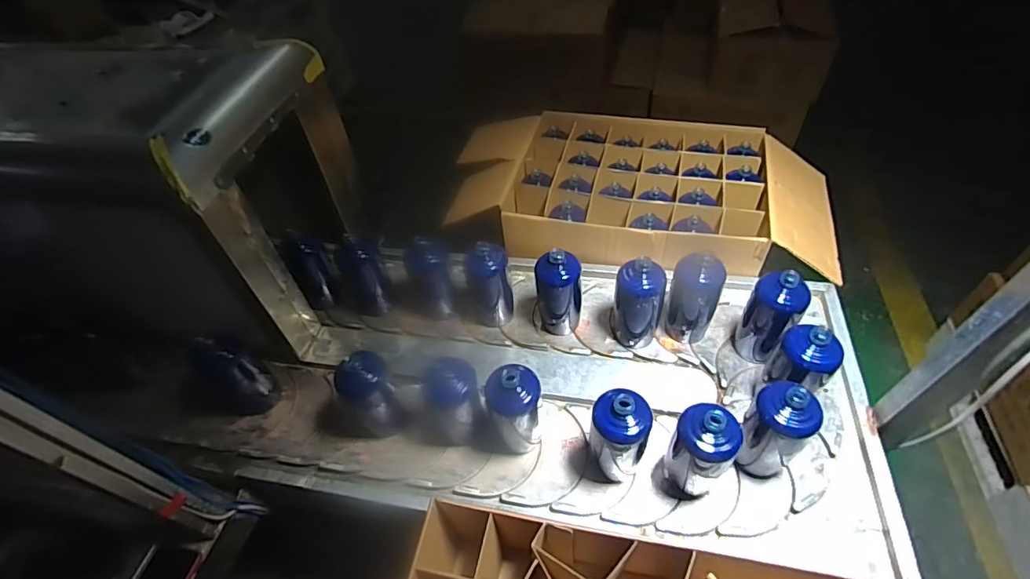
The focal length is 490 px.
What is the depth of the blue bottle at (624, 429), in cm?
72.1
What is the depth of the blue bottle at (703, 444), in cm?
69.9
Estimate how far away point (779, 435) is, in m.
0.68
